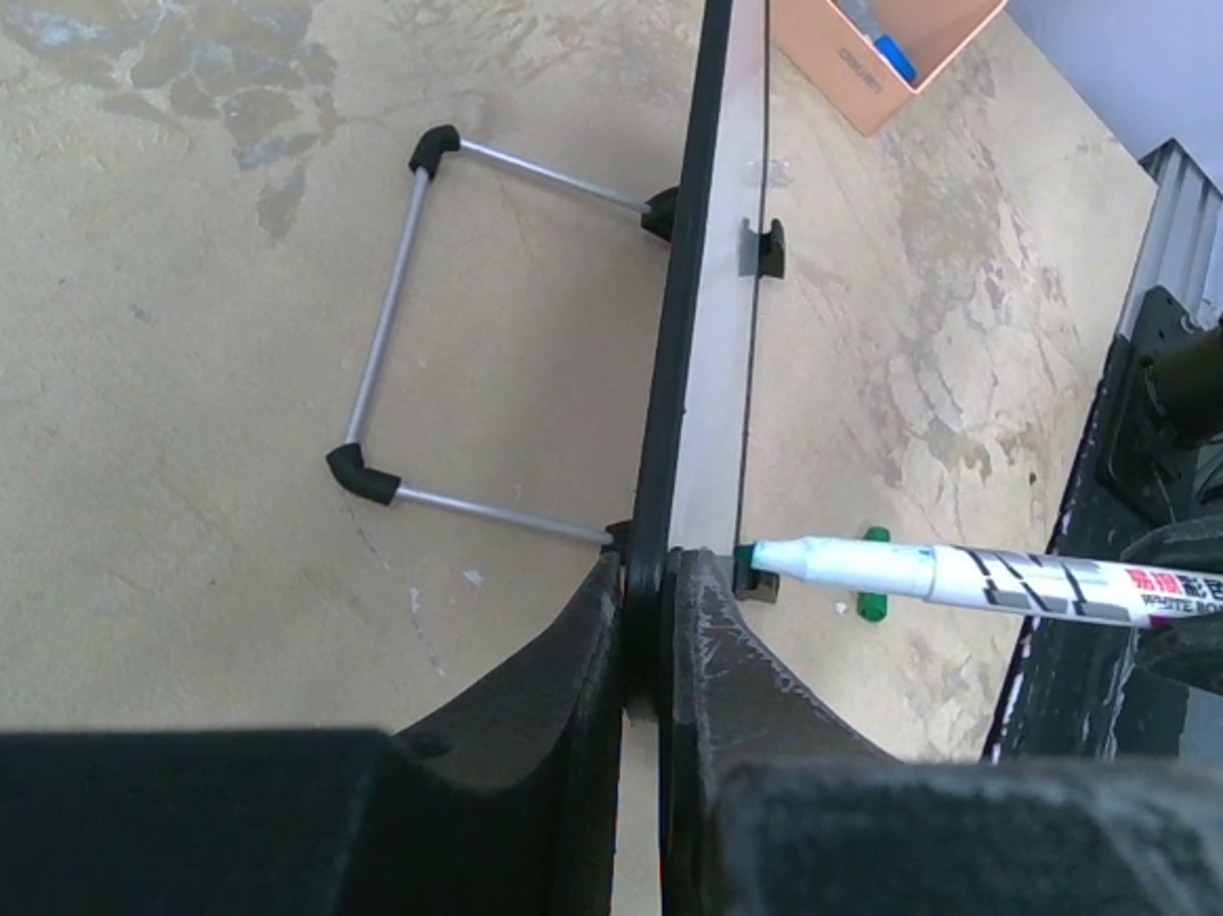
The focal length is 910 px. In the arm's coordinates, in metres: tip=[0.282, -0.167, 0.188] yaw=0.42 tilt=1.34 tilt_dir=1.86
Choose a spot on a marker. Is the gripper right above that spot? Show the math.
Marker: at (967, 578)
Where the gripper would land: (406, 721)
Gap right in the image: about 0.041 m
Gap up in the image: about -0.002 m
Image right, in the arm's axes = (cos(yaw), sin(yaw)) = (cos(0.42), sin(0.42)) = (0.913, 0.408)
Image up, in the arm's axes = (-sin(yaw), cos(yaw)) = (-0.408, 0.913)
Move = gap right * image right + gap up * image up = 0.041 * (0.913, 0.408) + (-0.002) * (-0.408, 0.913) = (0.038, 0.015) m
Target = tip + move = (0.282, -0.167) + (0.038, 0.015) = (0.320, -0.152) m
Length of the move = sqrt(0.038^2 + 0.015^2) = 0.041 m
Lined up (within 0.02 m)? 0.041 >= 0.02, so no
